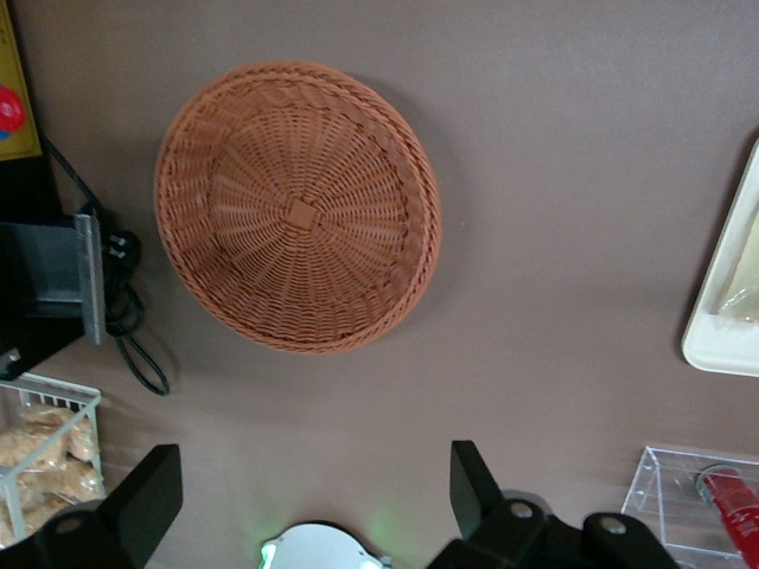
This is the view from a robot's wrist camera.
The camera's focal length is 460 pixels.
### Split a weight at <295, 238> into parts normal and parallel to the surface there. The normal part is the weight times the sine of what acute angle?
approximately 89°

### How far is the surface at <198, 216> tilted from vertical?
approximately 35°

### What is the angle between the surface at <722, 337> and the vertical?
approximately 88°

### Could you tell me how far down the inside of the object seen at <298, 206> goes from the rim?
approximately 4.5cm

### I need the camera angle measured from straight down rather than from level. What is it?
approximately 24°

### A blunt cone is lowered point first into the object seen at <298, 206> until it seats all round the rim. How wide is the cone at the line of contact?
approximately 27.3cm

